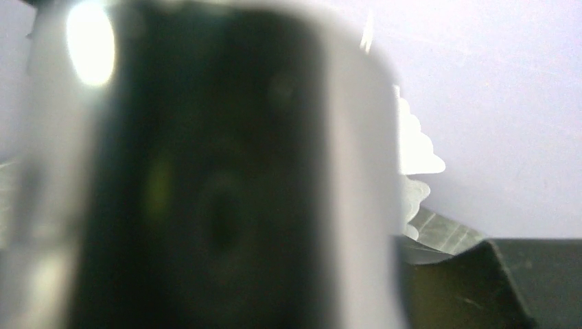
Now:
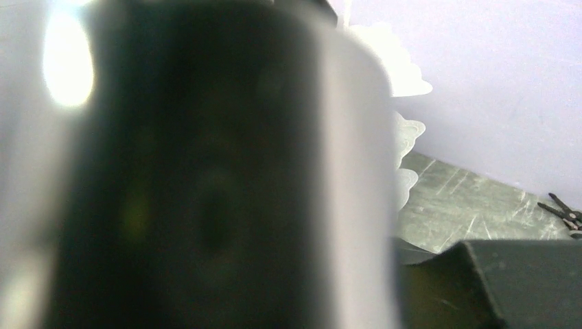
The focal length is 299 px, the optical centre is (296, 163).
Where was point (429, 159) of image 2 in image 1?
[430, 212]
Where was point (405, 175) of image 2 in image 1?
[405, 231]
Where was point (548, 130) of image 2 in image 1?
[551, 195]
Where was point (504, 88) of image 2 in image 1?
[507, 150]
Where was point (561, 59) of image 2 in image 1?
[565, 129]
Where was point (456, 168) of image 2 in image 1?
[457, 224]
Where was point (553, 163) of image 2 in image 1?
[556, 227]
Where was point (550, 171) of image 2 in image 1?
[552, 234]
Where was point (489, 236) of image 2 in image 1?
hidden
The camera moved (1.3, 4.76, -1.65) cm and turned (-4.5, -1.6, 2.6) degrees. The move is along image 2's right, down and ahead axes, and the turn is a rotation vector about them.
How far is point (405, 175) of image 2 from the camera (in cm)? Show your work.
Match in image 1: (405, 231)
Lens distortion: small
With the camera's turn undone = (405, 231) rotated by (4.5, 1.6, -2.6) degrees = (415, 202)
Shift in y = 202 - 175 = 27 px
Pixels from centre = 202 - 163 = 39 px
Depth = (focal length * move down - pixels from centre * move ahead) / shift = (299 * 4.76 - 39 * (-1.65)) / 27 = (1423.24 - (-64.35)) / 27 = 1487.59 / 27 = 55.1 cm
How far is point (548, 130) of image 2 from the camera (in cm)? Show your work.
Match in image 1: (551, 195)
Lens distortion: small
With the camera's turn undone = (551, 195) rotated by (4.5, 1.6, -2.6) degrees = (565, 160)
Shift in y = 160 - 130 = 30 px
Pixels from centre = 160 - 163 = -3 px
Depth = (focal length * move down - pixels from centre * move ahead) / shift = (299 * 4.76 - (-3) * (-1.65)) / 30 = (1423.24 - 4.95) / 30 = 1418.29 / 30 = 47.3 cm
